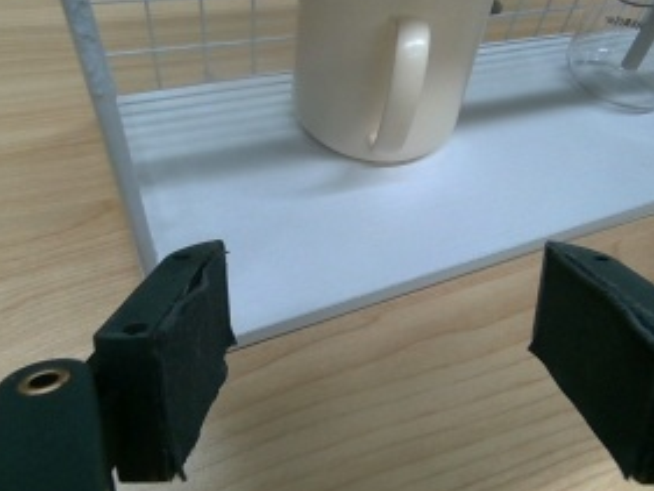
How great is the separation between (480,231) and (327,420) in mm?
106

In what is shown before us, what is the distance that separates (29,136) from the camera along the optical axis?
252 millimetres

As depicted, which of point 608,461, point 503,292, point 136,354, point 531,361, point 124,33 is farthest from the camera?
point 124,33

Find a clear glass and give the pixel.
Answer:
[641,47]

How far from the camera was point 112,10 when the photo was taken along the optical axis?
336 mm

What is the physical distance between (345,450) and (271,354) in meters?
0.04

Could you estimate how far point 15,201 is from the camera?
0.739 ft

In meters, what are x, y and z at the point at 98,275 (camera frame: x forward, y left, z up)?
(0.205, 0.092, -0.012)

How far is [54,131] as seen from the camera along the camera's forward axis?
256mm

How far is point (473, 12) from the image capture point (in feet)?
0.64

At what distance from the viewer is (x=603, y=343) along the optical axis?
8.0cm

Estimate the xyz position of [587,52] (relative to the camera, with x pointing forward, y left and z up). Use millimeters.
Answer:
(291, -152, 113)

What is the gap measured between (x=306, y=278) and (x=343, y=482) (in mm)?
74

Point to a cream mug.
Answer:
[387,63]

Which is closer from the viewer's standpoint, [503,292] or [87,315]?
[87,315]

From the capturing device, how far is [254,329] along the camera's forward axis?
0.18 meters

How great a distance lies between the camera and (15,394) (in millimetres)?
63

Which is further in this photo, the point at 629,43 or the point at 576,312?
the point at 629,43

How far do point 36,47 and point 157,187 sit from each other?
0.16 metres
